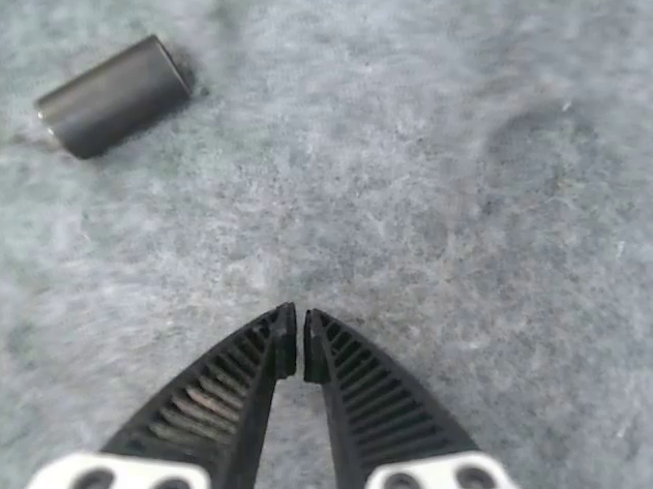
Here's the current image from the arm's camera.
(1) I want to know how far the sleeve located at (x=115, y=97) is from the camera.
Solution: 11.9 cm.
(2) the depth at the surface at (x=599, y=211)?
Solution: 13.0 cm.
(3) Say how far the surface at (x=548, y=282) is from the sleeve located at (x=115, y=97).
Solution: 12.5 cm.
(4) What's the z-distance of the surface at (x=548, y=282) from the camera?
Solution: 12.9 cm.
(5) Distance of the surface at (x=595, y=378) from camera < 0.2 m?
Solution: Yes.
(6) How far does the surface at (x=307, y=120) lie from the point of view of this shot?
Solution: 13.0 cm.
